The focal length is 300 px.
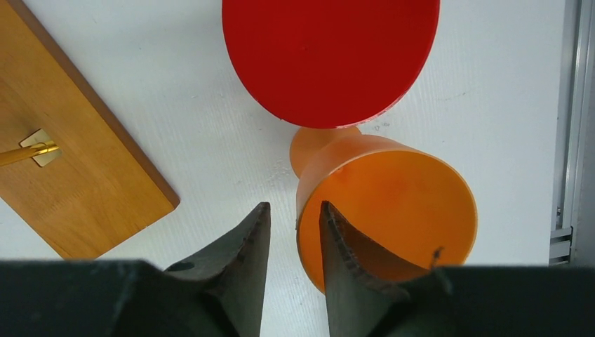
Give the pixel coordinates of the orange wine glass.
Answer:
(393,210)

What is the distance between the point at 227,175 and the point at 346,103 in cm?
20.0

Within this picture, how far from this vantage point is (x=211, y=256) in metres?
0.08

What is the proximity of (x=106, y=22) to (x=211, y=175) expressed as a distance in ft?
0.52

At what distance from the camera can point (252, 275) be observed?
84 millimetres

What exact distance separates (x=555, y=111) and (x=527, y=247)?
15.6 centimetres

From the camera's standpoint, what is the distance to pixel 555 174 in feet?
1.12

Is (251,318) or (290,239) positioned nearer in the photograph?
(251,318)

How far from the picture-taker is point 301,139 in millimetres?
289

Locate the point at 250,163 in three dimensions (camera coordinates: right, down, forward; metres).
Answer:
(-0.046, -0.008, 0.296)

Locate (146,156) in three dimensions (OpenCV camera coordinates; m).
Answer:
(-0.144, -0.014, 0.286)

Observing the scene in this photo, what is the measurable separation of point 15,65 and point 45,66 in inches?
0.86

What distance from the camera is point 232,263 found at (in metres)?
0.07

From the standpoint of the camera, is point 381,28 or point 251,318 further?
point 381,28

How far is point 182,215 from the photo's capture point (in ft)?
1.00

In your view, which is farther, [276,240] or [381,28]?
[276,240]

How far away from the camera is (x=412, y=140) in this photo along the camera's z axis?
0.30 metres

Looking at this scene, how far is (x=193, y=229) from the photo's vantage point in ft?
1.02
